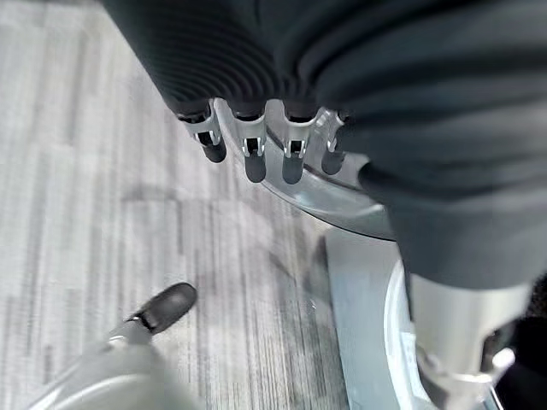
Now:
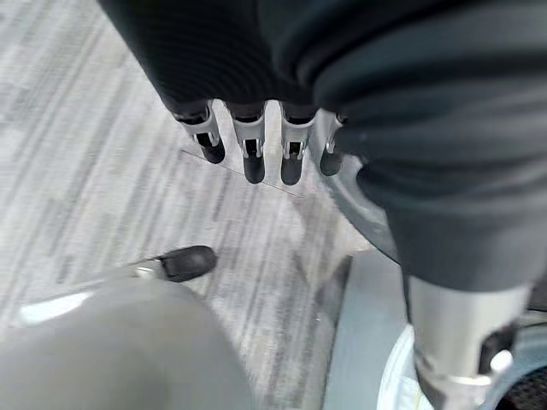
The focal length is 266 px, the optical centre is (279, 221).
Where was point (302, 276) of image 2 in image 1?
[284, 272]
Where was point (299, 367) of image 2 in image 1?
[311, 358]
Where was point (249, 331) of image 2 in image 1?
[253, 344]
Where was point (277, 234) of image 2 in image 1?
[247, 243]
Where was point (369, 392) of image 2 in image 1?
[377, 356]
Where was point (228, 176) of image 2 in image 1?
[180, 207]
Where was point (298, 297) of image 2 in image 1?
[288, 294]
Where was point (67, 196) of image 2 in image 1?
[23, 288]
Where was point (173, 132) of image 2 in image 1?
[106, 186]
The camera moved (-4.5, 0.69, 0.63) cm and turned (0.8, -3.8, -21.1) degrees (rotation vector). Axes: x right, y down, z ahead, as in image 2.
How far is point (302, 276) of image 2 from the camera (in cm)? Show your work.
Match in image 1: (284, 272)
Lens distortion: small
Without the rotation = (284, 272) rotated by (-0.8, 3.8, 21.1) degrees = (282, 277)
Disparity in x = 282 − 302 = -20 px
Pixels from centre = 282 − 279 = 3 px
Depth = (focal length × move right − pixels from centre × move ahead) ÷ disparity = (266 × (-4.5) − 3 × 0.63) ÷ (-20) = (-1197 − 1.89) ÷ (-20) = -1198.89 ÷ (-20) = 59.9 cm
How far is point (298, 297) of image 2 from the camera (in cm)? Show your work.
Match in image 1: (288, 294)
Lens distortion: small
Without the rotation = (288, 294) rotated by (-0.8, 3.8, 21.1) degrees = (278, 300)
Disparity in x = 278 − 298 = -20 px
Pixels from centre = 278 − 279 = -1 px
Depth = (focal length × move right − pixels from centre × move ahead) ÷ disparity = (266 × (-4.5) − (-1) × 0.63) ÷ (-20) = (-1197 − (-0.63)) ÷ (-20) = -1196.37 ÷ (-20) = 59.8 cm
